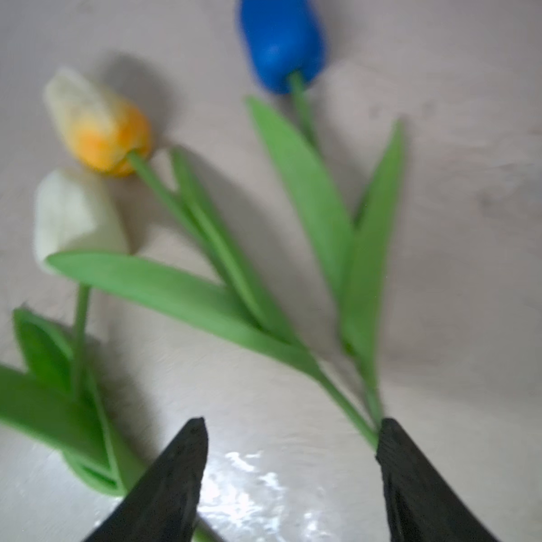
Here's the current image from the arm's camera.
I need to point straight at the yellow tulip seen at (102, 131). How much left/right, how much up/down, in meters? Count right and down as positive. (-0.076, -0.078)
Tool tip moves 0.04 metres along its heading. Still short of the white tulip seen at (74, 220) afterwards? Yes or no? yes
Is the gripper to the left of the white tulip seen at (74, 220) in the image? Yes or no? no
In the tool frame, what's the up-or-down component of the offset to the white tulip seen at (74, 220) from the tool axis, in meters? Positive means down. -0.048
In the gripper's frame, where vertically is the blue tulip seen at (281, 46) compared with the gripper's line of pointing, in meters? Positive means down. -0.106
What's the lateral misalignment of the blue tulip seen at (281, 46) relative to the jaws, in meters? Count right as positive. -0.002
